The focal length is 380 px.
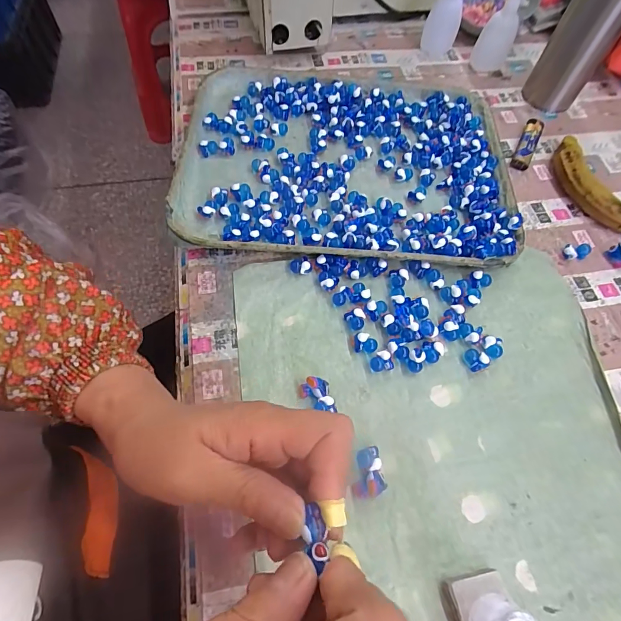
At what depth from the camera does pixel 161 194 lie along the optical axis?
139.9 centimetres

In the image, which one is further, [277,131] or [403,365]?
[277,131]

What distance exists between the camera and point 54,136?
1501 mm

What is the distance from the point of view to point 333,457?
0.605 ft

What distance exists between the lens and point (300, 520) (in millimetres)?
178

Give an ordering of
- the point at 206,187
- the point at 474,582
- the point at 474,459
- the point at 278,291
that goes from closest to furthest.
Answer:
the point at 474,582
the point at 474,459
the point at 278,291
the point at 206,187

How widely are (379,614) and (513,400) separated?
9.22 inches

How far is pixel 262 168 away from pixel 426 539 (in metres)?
0.355

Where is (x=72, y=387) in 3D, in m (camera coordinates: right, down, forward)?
(-0.140, 0.045, 0.226)

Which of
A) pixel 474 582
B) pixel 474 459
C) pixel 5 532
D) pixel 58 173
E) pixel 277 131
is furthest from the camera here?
pixel 58 173

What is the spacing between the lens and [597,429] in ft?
0.993

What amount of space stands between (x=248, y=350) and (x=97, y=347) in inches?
4.43

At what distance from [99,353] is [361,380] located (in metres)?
0.190

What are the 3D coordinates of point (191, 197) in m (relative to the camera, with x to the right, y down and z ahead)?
(-0.117, -0.111, 0.379)

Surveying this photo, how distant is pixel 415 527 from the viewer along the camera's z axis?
0.266m

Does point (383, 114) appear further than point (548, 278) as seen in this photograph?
Yes

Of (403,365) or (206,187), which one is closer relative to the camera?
(403,365)

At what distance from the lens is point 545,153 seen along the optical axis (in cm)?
44.3

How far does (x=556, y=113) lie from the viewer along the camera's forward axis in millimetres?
473

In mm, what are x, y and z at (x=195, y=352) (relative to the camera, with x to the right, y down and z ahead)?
(-95, 35, 318)

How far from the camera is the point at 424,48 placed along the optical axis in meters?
0.516

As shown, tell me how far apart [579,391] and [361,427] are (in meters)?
0.186

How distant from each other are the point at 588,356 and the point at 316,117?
361 mm
